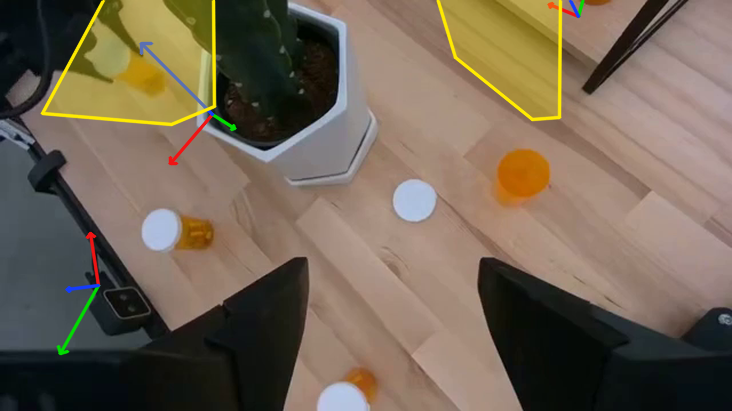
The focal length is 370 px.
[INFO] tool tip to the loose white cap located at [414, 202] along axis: 0.28 m
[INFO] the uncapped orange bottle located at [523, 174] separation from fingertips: 0.24 m
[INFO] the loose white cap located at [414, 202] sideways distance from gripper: right: 0.04 m
